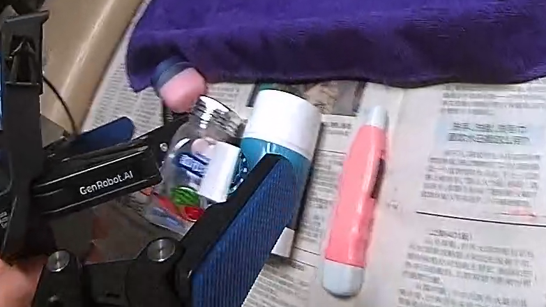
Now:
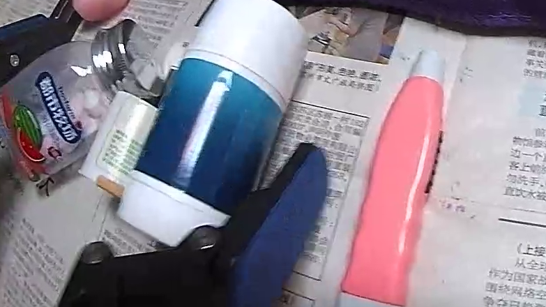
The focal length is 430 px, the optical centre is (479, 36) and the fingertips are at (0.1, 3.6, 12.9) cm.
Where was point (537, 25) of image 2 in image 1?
[448, 75]
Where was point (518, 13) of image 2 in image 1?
[431, 70]
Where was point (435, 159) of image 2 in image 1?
[378, 176]
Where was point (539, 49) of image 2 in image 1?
[451, 92]
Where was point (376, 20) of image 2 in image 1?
[351, 86]
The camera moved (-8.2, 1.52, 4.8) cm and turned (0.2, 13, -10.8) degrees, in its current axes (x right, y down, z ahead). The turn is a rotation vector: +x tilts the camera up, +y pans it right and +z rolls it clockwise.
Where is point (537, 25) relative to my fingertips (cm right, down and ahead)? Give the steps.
Match in image 1: (448, 75)
Lens distortion: small
With the camera's turn undone = (448, 75) rotated by (-0.2, -13, 10.8) degrees = (340, 62)
Parallax in x = 340 − 537 = -197 px
Pixels from centre = 340 − 479 = -139 px
Depth = (focal length × move right − pixels from centre × move ahead) / parallax = (430 × (-8.2) − (-139) × 4.8) / (-197) = (-3526 − (-667.2)) / (-197) = -2858.8 / (-197) = 14.5 cm
Right of the camera = (x − centre x) × depth / focal length = (537 − 479) × 14.5 / 430 = 2.0 cm
Down from the camera = (y − centre y) × depth / focal length = (25 − 36) × 14.5 / 430 = -0.4 cm
Offset = (right, down, depth) − fingertips = (2.0, -0.4, 14.5) − (0.1, 3.6, 12.9) = (1.9, -4.0, 1.6) cm
If I closed now, would that point be between the fingertips? no
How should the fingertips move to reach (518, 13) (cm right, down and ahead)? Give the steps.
Match in image 1: (431, 70)
Lens distortion: small
With the camera's turn undone = (431, 70) rotated by (-0.2, -13, 10.8) degrees = (322, 54)
Parallax in x = 322 − 518 = -196 px
Pixels from centre = 322 − 479 = -157 px
Depth = (focal length × move right − pixels from centre × move ahead) / parallax = (430 × (-8.2) − (-157) × 4.8) / (-196) = (-3526 − (-753.6)) / (-196) = -2772.4 / (-196) = 14.1 cm
Right of the camera = (x − centre x) × depth / focal length = (518 − 479) × 14.1 / 430 = 1.3 cm
Down from the camera = (y − centre y) × depth / focal length = (13 − 36) × 14.1 / 430 = -0.8 cm
Offset = (right, down, depth) − fingertips = (1.3, -0.8, 14.1) − (0.1, 3.6, 12.9) = (1.2, -4.4, 1.2) cm
If I closed now, would that point be between the fingertips? no
